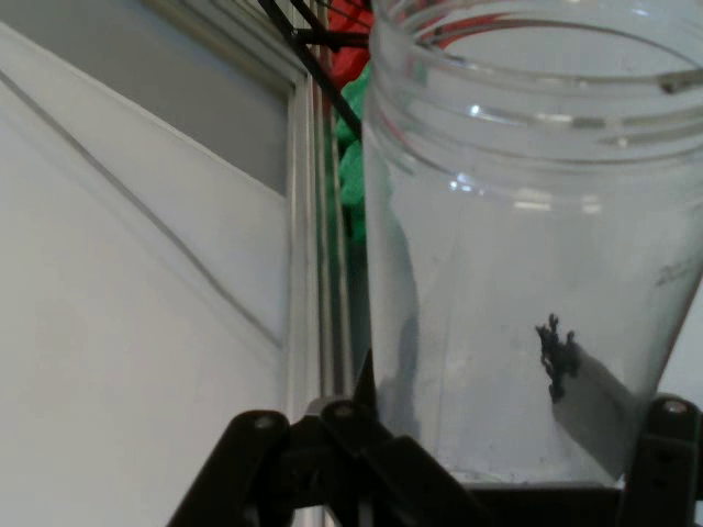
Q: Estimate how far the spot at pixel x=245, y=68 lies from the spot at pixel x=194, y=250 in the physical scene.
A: 434 mm
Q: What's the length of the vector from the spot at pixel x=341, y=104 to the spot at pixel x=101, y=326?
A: 384 mm
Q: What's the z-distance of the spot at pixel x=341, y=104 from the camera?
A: 810 mm
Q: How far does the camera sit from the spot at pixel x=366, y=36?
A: 871 mm
